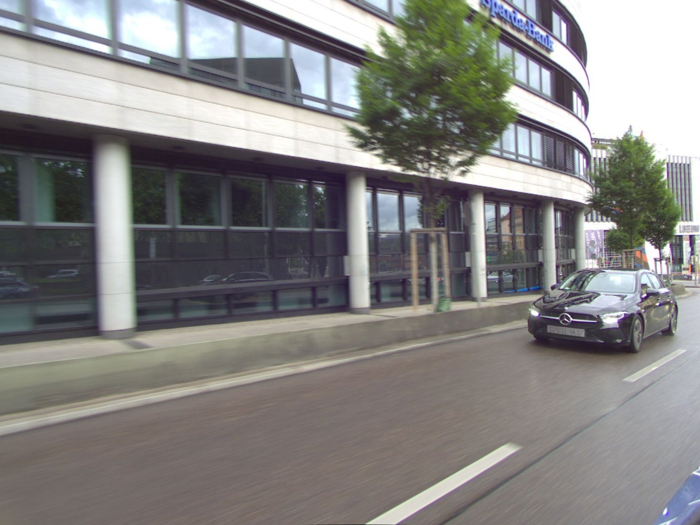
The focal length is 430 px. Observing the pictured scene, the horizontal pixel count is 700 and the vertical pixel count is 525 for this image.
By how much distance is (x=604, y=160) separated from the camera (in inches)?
785

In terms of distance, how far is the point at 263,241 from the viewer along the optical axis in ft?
43.3

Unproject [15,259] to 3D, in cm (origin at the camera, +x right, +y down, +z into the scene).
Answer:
(-706, -7, 930)

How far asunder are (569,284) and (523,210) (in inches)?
657

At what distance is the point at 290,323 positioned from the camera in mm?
11886

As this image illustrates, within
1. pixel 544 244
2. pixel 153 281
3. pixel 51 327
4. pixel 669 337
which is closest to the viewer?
pixel 669 337

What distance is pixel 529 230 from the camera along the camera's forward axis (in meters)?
24.2

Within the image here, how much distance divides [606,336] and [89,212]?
11101mm

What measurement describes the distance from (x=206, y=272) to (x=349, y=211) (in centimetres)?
512

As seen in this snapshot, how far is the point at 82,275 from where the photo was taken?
33.1 ft

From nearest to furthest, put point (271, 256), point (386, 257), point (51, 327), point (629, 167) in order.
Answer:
1. point (51, 327)
2. point (271, 256)
3. point (386, 257)
4. point (629, 167)

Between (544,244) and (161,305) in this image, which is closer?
(161,305)

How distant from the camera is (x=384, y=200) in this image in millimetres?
22695

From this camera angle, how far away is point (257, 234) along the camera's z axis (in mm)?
13081

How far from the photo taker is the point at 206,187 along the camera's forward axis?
13200 millimetres

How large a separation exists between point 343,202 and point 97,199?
25.5 ft

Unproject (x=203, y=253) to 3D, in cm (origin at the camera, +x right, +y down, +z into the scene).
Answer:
(-401, -23, 1197)

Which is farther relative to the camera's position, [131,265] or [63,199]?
[63,199]

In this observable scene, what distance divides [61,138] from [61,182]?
17.2ft

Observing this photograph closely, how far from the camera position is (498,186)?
19503 mm

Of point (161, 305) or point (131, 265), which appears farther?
point (161, 305)

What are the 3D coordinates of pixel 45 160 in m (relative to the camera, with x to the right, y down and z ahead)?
(-8.27, -2.66, 11.91)

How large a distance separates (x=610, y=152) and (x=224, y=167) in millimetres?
17617
